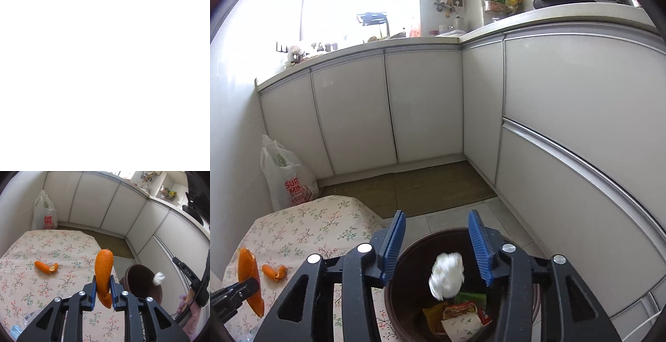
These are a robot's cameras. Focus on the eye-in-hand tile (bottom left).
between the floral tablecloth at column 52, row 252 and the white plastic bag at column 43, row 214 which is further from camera white plastic bag
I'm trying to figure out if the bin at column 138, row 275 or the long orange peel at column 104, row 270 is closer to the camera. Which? long orange peel
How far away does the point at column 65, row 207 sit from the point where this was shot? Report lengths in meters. 0.688
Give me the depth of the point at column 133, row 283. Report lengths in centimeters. 50.2
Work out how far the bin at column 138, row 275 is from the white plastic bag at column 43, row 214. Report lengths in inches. 36.5
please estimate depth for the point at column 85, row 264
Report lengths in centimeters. 32.5
